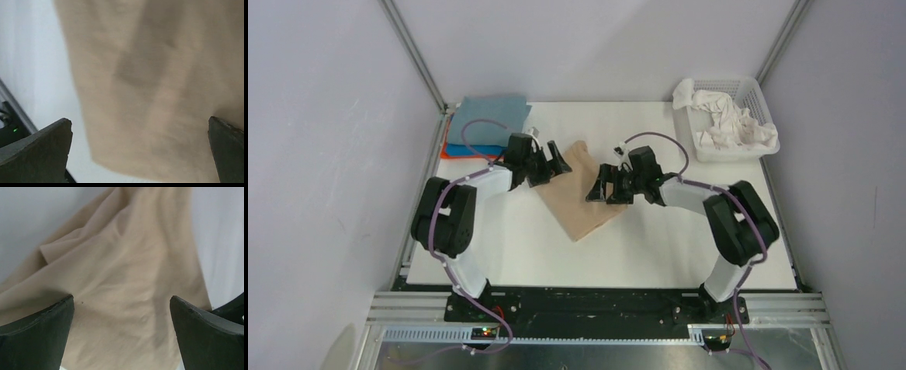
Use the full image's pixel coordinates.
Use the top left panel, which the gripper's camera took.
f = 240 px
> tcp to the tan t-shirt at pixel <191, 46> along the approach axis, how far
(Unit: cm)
3.7 centimetres forward.
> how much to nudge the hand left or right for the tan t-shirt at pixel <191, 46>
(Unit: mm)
Something like 33 millimetres right.
